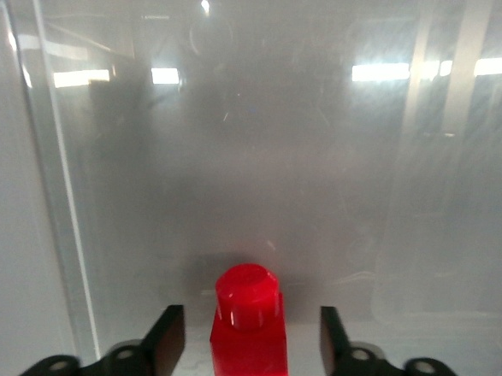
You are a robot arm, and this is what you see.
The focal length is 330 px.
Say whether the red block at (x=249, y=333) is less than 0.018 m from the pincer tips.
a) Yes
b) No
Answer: b
